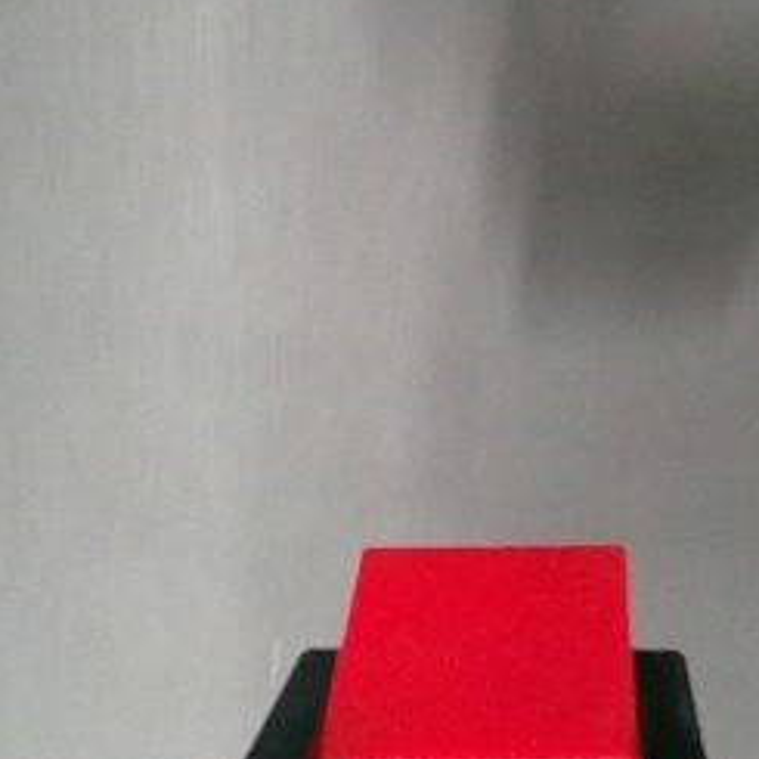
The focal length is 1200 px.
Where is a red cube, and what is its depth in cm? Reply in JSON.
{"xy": [478, 757], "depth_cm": 12.5}
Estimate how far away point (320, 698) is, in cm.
14.5
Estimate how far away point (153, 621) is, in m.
0.236
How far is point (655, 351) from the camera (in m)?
0.209
